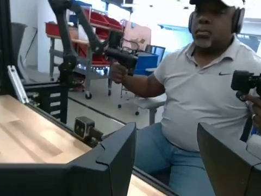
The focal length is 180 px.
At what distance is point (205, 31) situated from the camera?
1.979 ft

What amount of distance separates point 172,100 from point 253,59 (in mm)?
343

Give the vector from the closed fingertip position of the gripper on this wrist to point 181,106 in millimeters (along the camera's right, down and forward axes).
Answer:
(192, 15, 613)

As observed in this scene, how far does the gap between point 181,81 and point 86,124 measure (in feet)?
1.410

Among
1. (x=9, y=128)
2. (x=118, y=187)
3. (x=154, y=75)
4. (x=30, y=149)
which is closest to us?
(x=118, y=187)

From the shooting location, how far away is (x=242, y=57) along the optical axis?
597 mm

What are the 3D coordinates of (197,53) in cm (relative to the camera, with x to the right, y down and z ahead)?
(27.1, -17.9, 68.5)

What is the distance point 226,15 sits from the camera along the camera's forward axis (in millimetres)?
571

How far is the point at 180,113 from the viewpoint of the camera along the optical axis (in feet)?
2.381

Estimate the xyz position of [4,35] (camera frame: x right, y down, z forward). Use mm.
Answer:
(-479, -238, 724)

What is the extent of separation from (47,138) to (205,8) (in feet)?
2.117

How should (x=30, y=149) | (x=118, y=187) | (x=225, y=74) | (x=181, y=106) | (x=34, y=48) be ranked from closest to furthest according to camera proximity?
(x=118, y=187) < (x=30, y=149) < (x=225, y=74) < (x=181, y=106) < (x=34, y=48)

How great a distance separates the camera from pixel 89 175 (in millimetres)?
45

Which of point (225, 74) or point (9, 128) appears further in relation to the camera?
point (225, 74)

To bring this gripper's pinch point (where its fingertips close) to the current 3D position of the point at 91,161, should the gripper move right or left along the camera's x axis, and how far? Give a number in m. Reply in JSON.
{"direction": "left", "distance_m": 0.035}

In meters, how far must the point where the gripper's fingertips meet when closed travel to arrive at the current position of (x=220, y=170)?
0.041

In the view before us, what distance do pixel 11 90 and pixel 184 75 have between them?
0.741 meters

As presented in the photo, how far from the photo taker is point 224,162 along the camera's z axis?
0.222 feet

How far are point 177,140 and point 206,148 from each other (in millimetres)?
713

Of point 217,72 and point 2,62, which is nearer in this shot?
point 217,72

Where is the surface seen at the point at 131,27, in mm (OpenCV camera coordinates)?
(28, -1563, 3933)

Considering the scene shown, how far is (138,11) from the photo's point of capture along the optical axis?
4.898 m

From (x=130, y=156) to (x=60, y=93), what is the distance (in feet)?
3.254

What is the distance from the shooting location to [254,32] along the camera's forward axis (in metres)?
4.180

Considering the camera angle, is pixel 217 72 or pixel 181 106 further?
pixel 181 106

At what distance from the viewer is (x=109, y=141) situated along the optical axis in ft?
0.257

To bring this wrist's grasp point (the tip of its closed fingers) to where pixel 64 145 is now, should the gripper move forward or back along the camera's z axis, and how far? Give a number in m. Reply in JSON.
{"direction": "forward", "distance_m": 0.375}
